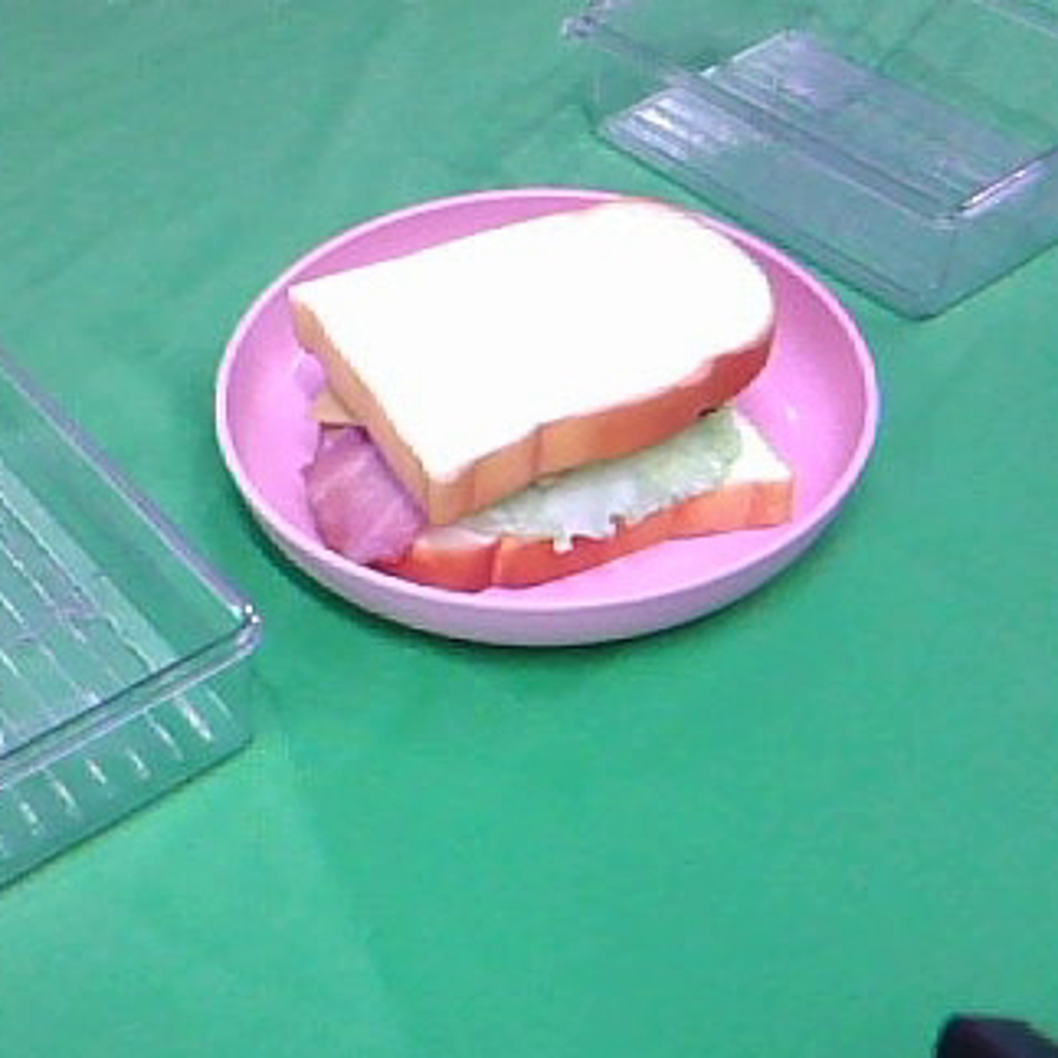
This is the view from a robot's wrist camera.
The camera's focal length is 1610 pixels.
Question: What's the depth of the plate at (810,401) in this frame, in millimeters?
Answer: The plate at (810,401) is at a depth of 526 mm.

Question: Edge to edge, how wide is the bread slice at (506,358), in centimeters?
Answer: Side to side, the width of the bread slice at (506,358) is about 13.4 cm.

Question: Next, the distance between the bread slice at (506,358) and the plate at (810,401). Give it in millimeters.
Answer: The distance of the bread slice at (506,358) from the plate at (810,401) is about 110 mm.

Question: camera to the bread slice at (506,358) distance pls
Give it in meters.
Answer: Measured from the camera, the bread slice at (506,358) is 0.482 m away.

